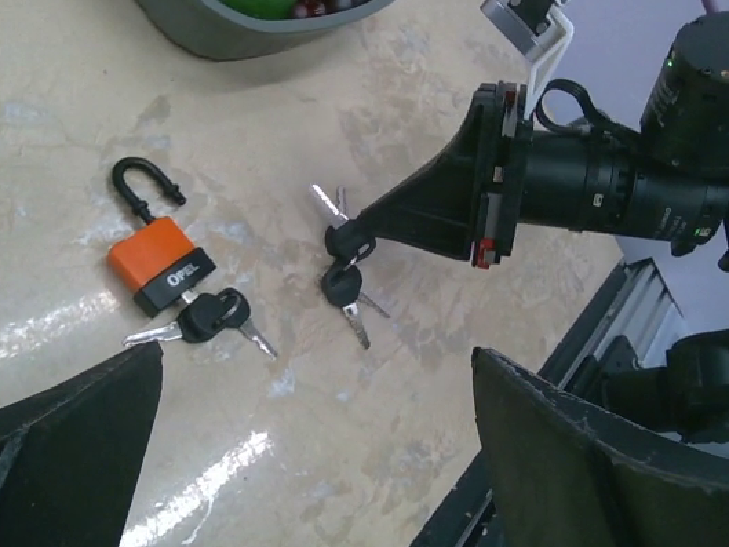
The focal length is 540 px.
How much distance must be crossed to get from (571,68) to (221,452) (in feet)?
2.203

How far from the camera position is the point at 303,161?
15.80 inches

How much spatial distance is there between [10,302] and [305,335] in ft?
0.560

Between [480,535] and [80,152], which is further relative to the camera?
[480,535]

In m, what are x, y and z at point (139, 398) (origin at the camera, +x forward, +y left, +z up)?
(0.129, 0.055, -0.031)

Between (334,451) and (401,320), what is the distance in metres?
0.118

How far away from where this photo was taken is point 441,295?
459 millimetres

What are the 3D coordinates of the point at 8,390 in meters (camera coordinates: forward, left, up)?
(0.238, 0.163, -0.054)

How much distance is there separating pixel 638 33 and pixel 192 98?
579 mm

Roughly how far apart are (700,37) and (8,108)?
0.339 m

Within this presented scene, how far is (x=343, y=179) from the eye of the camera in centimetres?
42.4

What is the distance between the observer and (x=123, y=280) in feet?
0.941

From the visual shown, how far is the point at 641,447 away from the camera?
0.273ft

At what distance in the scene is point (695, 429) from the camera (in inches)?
18.80

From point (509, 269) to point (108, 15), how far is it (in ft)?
1.320

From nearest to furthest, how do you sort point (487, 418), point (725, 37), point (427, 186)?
point (487, 418) < point (725, 37) < point (427, 186)

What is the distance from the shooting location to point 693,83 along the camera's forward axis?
0.236m

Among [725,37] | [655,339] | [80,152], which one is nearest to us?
[725,37]

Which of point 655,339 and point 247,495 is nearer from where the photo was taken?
point 247,495

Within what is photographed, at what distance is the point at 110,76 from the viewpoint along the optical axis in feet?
1.044

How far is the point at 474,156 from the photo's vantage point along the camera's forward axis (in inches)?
12.18

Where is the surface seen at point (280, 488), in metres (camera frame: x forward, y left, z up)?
(0.311, 0.049, -0.125)

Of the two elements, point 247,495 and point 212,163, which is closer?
point 247,495
